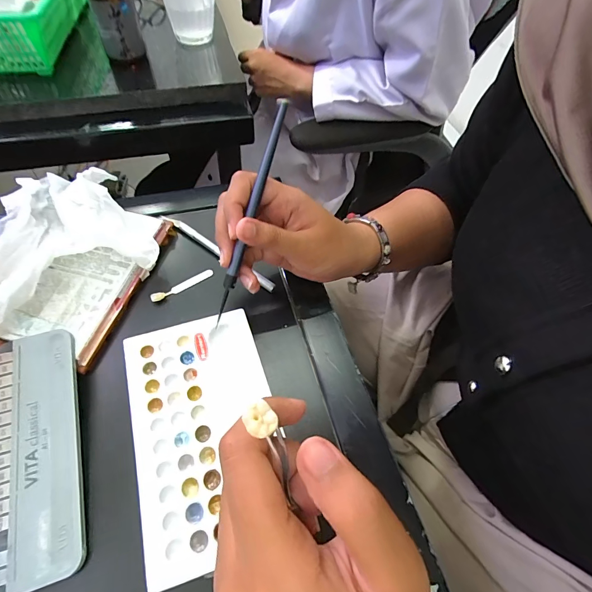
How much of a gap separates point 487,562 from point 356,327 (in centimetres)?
23.0

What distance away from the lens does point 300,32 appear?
1.707ft

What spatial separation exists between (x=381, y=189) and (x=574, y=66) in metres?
0.597

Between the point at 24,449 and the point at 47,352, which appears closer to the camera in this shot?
the point at 24,449

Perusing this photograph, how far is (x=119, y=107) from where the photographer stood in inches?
13.14

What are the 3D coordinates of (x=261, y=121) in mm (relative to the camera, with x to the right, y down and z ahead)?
(-74, -361, 699)

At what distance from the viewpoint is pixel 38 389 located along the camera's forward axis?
220 mm

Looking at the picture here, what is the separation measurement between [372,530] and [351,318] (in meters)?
0.305

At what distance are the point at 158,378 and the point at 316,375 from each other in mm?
114

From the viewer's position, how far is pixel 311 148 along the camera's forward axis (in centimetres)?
56.2

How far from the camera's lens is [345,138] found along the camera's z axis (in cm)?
55.7

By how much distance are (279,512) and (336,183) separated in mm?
660

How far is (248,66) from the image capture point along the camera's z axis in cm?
58.4

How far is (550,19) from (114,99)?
34.8cm

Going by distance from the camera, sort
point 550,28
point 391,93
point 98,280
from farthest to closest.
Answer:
1. point 391,93
2. point 98,280
3. point 550,28

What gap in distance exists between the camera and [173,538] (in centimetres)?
19.3

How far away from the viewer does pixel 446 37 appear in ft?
1.443

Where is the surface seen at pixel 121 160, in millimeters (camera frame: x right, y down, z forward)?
(-184, -143, 347)

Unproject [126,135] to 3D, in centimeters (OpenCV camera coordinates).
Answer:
(-17.1, -16.1, 33.0)

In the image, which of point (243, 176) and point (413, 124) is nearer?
point (243, 176)

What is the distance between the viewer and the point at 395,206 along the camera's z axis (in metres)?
0.332

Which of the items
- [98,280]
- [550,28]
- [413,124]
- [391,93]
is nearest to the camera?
[550,28]

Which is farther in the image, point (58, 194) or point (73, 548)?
point (58, 194)
